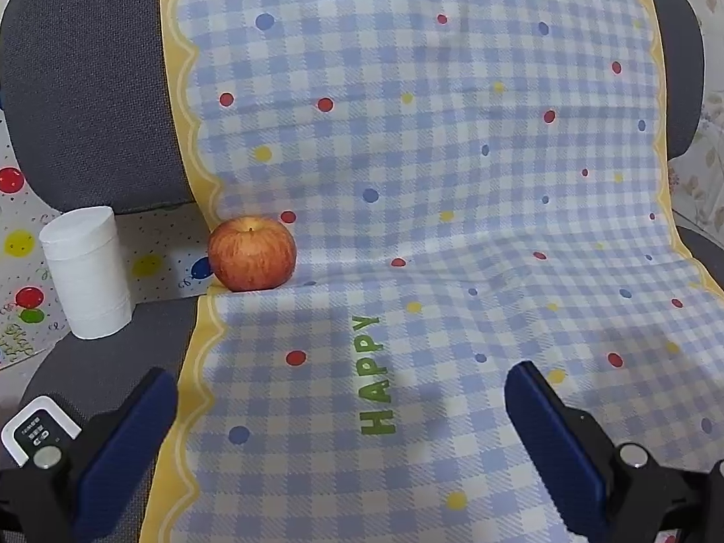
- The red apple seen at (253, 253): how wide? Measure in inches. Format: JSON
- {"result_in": 3.2}
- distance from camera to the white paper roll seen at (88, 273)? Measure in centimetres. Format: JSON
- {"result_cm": 29.7}
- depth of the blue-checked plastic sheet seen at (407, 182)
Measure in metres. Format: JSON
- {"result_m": 0.379}
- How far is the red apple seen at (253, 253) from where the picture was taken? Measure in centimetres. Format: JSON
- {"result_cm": 34.8}
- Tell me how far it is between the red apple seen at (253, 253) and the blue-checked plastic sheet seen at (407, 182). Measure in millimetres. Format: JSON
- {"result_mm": 158}
